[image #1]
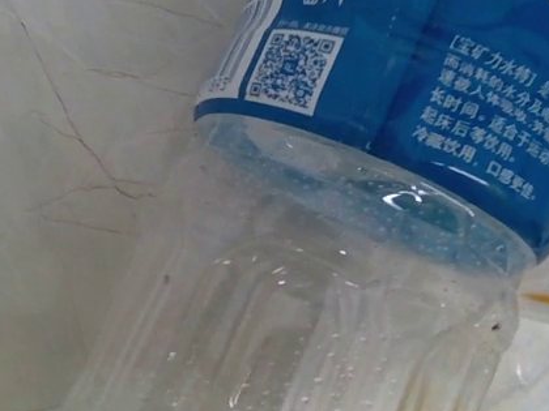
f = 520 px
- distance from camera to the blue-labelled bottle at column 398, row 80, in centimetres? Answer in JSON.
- {"answer_cm": 7.5}
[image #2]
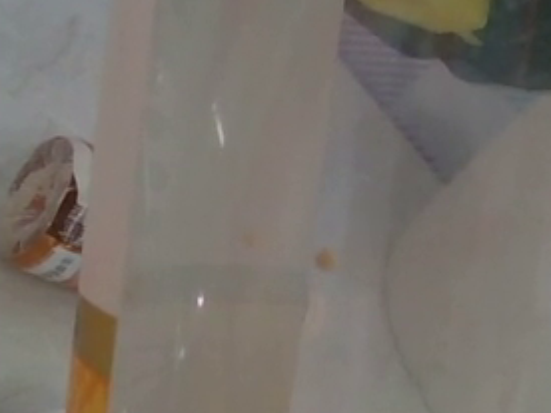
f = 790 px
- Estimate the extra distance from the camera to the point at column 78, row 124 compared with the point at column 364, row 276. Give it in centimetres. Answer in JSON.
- {"answer_cm": 37.7}
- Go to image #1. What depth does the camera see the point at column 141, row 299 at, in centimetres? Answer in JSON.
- {"answer_cm": 11.4}
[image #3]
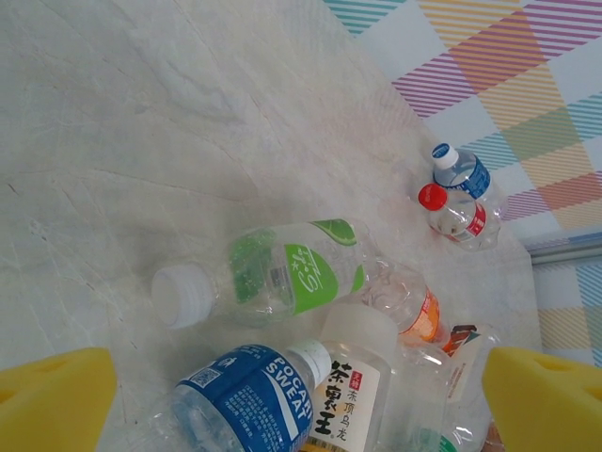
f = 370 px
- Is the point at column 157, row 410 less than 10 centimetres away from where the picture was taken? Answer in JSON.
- {"answer": false}
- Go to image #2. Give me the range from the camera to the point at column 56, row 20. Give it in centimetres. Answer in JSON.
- {"answer_cm": 47.6}
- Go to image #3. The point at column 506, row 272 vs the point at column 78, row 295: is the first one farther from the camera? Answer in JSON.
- {"answer": true}
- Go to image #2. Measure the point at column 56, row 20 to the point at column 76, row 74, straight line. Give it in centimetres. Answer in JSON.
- {"answer_cm": 4.2}
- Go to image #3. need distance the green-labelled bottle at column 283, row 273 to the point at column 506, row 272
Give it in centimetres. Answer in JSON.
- {"answer_cm": 62.3}
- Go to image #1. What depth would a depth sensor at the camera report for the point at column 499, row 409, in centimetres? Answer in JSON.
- {"answer_cm": 14.1}
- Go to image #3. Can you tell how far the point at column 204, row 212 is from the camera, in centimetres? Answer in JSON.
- {"answer_cm": 24.9}
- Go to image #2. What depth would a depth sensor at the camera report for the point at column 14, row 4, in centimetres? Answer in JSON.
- {"answer_cm": 46.1}
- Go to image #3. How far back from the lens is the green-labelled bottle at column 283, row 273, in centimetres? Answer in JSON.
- {"answer_cm": 21.3}
